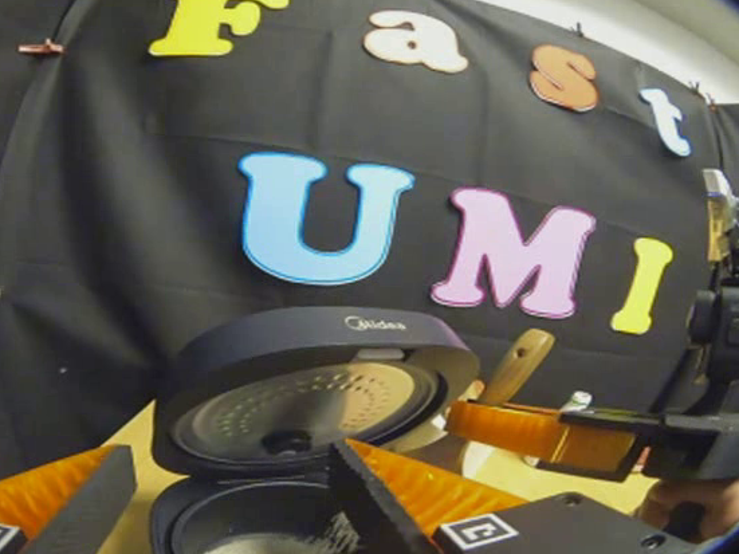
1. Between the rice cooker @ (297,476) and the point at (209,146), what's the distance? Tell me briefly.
~67.3 cm
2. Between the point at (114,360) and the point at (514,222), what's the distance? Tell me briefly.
~94.0 cm
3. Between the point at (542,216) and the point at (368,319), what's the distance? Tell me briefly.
~77.9 cm
